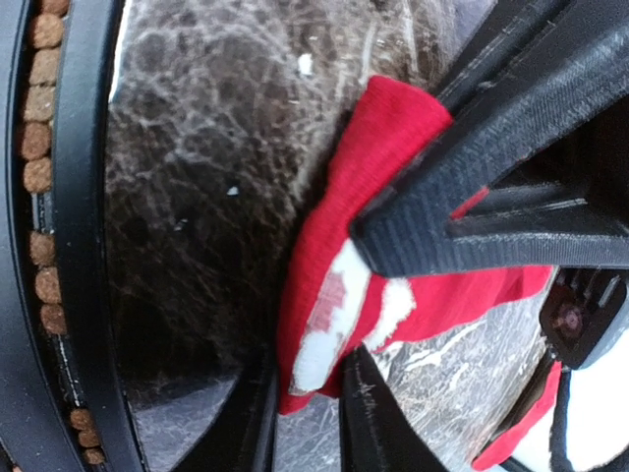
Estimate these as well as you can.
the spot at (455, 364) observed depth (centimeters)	16.7
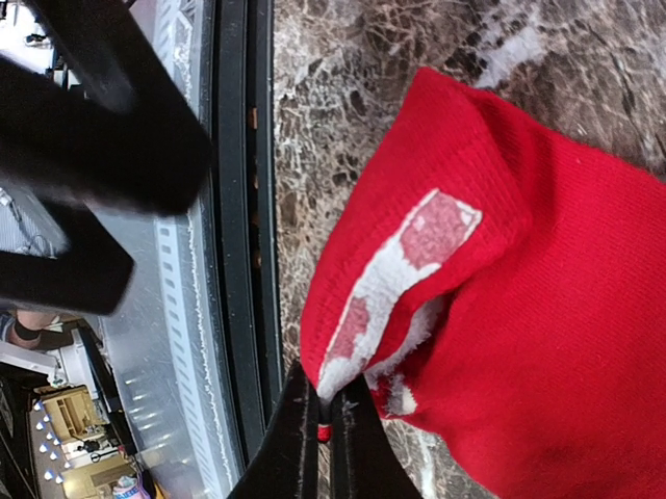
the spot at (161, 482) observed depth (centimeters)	45.3
